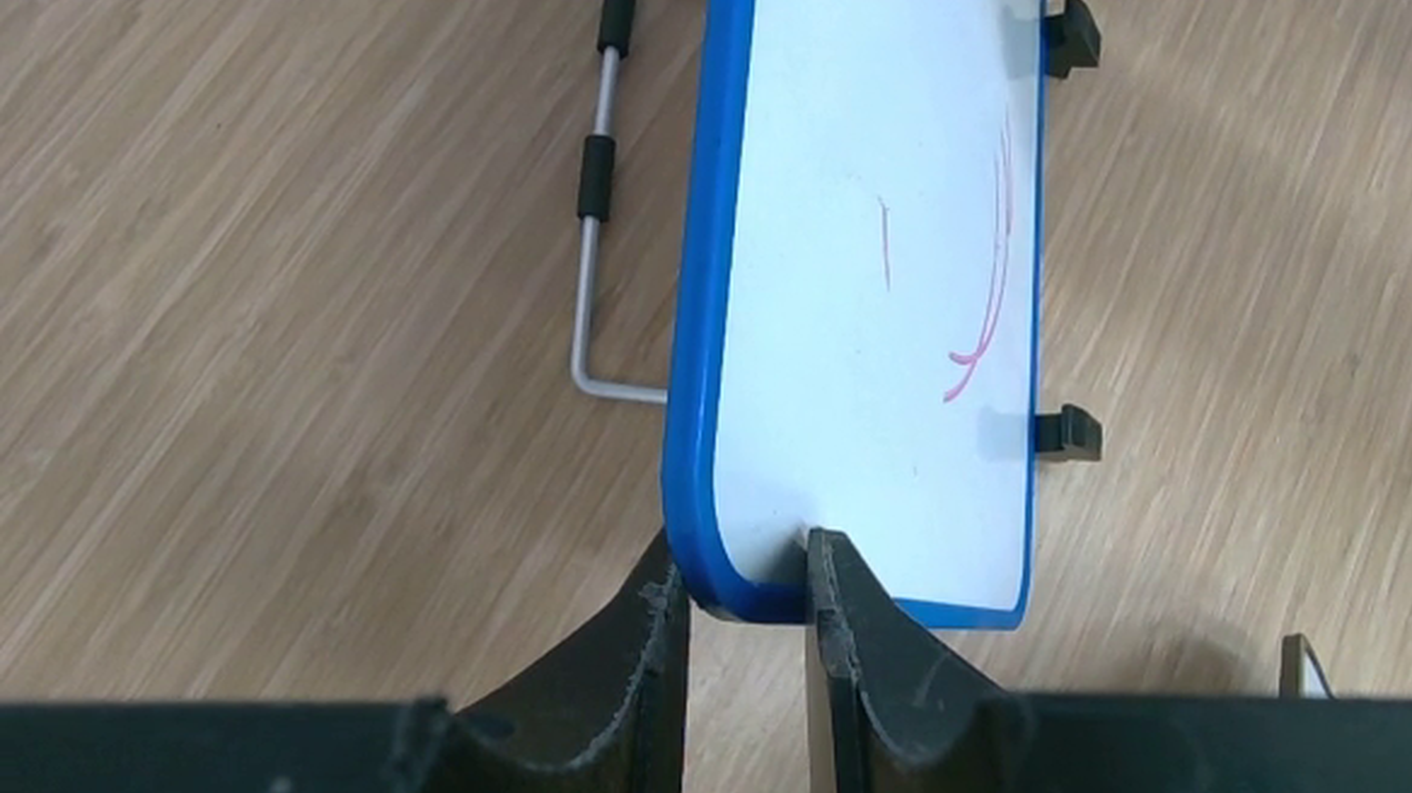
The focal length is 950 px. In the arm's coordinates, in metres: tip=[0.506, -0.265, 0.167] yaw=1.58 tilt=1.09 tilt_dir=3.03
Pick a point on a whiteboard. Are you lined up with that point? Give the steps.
Whiteboard: at (866, 325)
Spot straight below the gripper: (754, 549)
Offset right in the image: about 0.022 m
Offset up in the image: about 0.041 m
Image right, in the arm's axes = (cos(yaw), sin(yaw)) = (cos(1.58), sin(1.58)) = (-0.009, 1.000)
Image up, in the arm's axes = (-sin(yaw), cos(yaw)) = (-1.000, -0.009)
Move = offset right * image right + offset up * image up = 0.022 * (-0.009, 1.000) + 0.041 * (-1.000, -0.009) = (-0.041, 0.022) m
Goal = tip + move = (0.506, -0.265) + (-0.041, 0.022) = (0.465, -0.243) m
Length of the move = sqrt((-0.041)^2 + 0.022^2) = 0.047 m
Lined up (within 0.02 m)? 0.047 >= 0.02, so no
